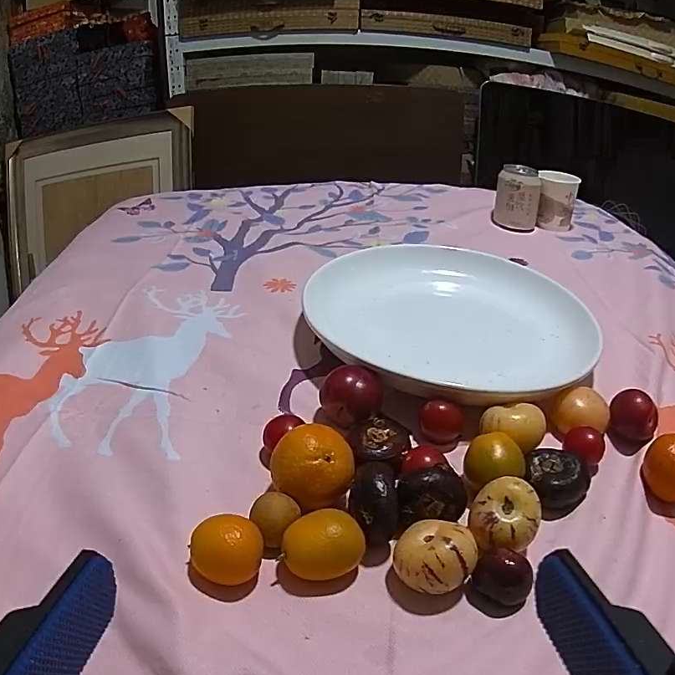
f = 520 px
Test: the larger orange seen at x=310, y=460 width greater than 1.9 centimetres? (Y/N)
Y
What's the straight distance from the small orange seen at x=672, y=463 over to the white plate seen at x=478, y=328 (centimetres)? Reply in plain English.
21.5 centimetres
The larger orange seen at x=310, y=460 is how far from the camera (centimetres)? Reply in plain English.
Somewhere near 27.1 centimetres.
The small orange seen at x=672, y=463 and the white plate: which one is nearer to the camera? Reply in plain English.
The small orange.
